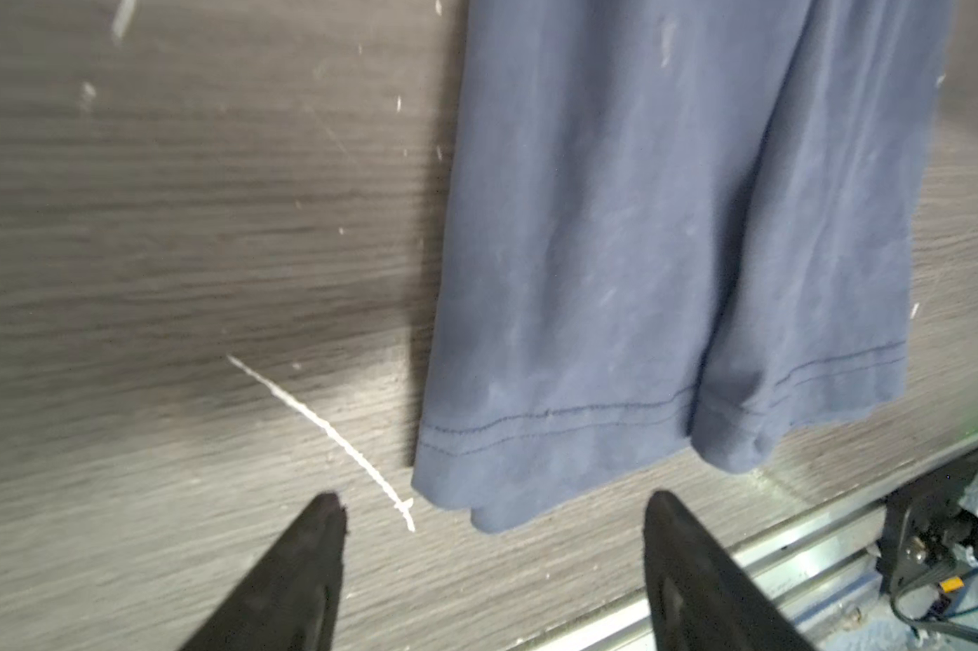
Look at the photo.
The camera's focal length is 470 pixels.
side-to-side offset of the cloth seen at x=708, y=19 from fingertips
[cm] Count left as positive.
-7.3
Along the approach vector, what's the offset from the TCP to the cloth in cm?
10.2
